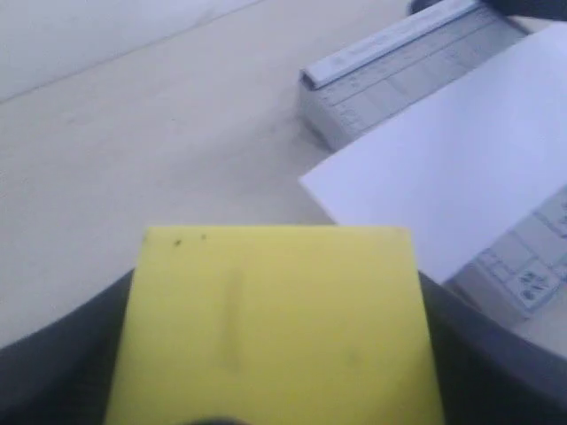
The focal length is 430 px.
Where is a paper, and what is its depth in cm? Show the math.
Position in the image: (462, 166)
Edge pixels: (429, 97), (513, 225)
Size in pixels = sqrt((513 - 429)^2 + (225 - 97)^2) = 153 px
Actual size: about 10.6 cm
Distance = focal length * actual size / size in pixels = 430 * 10.6 / 153 = 29.8 cm
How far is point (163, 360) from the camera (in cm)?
8.6
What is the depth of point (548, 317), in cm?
26.9
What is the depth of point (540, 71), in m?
0.33
